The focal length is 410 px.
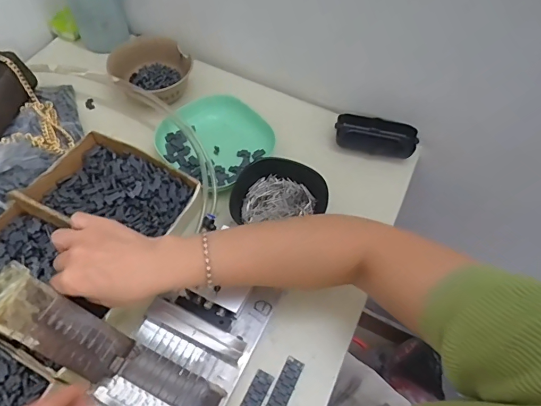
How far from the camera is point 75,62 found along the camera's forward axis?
24.22 inches

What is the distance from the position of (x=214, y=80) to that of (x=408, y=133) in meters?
0.284

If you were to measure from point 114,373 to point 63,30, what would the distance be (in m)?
0.535

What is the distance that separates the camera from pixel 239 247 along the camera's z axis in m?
0.390

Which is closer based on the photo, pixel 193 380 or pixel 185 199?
pixel 193 380

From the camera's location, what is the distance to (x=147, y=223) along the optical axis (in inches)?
18.25

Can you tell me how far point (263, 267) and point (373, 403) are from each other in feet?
0.990

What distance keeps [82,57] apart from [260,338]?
0.493 meters

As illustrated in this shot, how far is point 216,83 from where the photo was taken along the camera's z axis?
1.961ft

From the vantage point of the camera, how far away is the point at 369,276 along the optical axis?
36.5 cm

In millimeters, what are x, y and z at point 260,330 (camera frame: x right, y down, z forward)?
(-10, 135, 435)

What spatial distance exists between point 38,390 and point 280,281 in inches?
9.33

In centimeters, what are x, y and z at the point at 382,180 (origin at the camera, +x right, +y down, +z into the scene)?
(15.3, -3.0, 55.9)

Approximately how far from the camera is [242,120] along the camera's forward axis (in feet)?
1.800

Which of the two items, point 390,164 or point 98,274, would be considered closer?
point 98,274

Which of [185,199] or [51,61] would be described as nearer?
[185,199]

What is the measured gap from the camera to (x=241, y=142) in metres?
0.554

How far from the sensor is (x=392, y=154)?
557mm

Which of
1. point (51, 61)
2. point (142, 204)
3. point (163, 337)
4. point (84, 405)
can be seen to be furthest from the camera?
point (51, 61)

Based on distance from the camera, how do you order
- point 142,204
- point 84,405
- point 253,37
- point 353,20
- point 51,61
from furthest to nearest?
point 51,61
point 253,37
point 142,204
point 353,20
point 84,405

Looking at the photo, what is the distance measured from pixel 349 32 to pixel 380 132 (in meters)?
0.203

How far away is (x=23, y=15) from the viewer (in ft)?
1.932

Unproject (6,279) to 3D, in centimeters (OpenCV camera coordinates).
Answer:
(-23.1, 6.7, 35.9)
